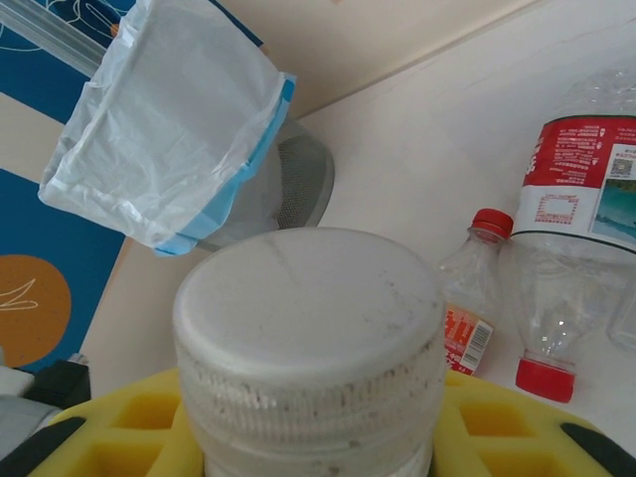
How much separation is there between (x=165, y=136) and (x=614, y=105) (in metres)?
0.348

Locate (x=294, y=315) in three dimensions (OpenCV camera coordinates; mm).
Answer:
(-3, 11, 55)

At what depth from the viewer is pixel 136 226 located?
0.406 m

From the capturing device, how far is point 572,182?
0.256 m

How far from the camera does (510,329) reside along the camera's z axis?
294 mm

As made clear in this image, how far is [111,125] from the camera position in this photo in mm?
334

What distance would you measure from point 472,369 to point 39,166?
657 mm

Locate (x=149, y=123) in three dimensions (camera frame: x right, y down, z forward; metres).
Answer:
(-0.148, -0.102, 0.345)

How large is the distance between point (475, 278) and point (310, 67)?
435 mm

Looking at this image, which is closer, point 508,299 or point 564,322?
point 564,322

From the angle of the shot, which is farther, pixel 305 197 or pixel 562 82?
pixel 305 197

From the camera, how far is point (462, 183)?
0.379 m

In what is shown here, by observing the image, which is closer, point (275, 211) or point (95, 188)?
point (95, 188)

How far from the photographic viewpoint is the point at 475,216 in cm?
33.1

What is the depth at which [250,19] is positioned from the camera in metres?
0.532

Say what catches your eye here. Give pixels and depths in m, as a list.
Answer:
- white-capped bottle [303, 299]: 0.058 m

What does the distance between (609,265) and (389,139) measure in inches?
11.47

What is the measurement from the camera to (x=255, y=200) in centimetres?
47.1
